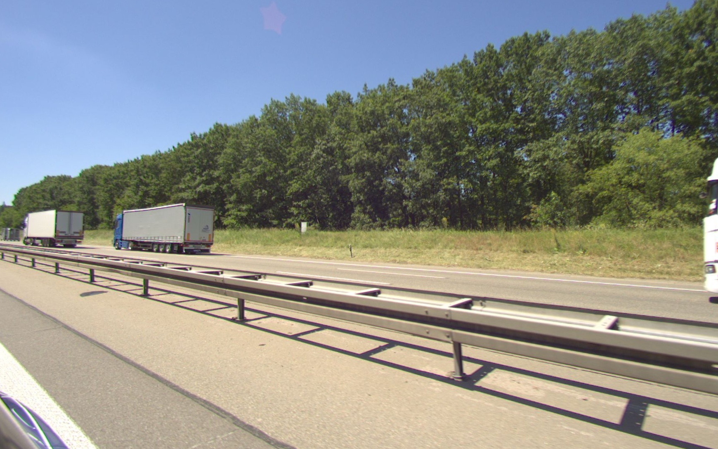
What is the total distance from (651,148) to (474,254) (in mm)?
13512

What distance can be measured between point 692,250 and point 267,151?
192 feet

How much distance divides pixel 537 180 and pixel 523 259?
48.5ft

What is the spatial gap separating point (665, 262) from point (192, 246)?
101ft

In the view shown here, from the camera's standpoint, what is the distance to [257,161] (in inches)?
2358

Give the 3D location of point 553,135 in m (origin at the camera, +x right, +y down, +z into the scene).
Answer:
(18.76, -8.32, 39.46)

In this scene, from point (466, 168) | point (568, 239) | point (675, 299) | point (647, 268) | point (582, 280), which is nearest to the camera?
point (675, 299)

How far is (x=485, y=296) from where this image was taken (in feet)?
35.5

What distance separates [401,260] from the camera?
28054 millimetres

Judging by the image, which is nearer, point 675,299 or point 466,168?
point 675,299

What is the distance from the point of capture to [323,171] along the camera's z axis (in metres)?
55.6

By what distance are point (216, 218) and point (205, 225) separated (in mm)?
1177

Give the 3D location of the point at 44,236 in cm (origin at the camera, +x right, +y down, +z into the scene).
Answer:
(-3537, 132, 4680)

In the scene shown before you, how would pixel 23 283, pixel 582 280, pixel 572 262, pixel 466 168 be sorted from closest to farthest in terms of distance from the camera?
pixel 23 283 → pixel 582 280 → pixel 572 262 → pixel 466 168

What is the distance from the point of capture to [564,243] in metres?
23.2

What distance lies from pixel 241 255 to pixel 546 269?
1091 inches

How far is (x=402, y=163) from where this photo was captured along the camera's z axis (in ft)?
164

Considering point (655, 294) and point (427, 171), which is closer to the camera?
point (655, 294)

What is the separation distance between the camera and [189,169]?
79883mm

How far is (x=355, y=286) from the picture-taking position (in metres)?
12.6

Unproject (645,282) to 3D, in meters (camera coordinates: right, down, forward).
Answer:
(12.09, 2.39, 17.24)

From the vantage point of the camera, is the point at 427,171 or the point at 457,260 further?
the point at 427,171

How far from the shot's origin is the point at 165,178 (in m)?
80.5
